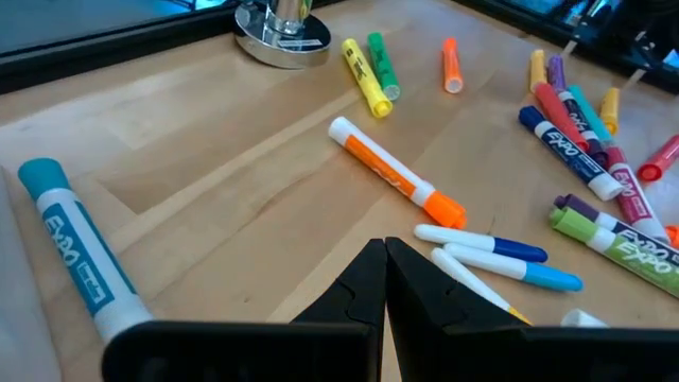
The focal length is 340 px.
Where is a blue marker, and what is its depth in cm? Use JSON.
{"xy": [435, 233], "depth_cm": 22.8}
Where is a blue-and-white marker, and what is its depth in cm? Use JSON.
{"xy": [117, 308], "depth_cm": 14.7}
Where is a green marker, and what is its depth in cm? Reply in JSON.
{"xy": [656, 271], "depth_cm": 24.0}
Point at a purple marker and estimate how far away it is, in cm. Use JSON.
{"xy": [555, 64], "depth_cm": 49.3}
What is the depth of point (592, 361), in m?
0.034
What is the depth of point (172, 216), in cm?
20.3
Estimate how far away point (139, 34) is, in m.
0.304
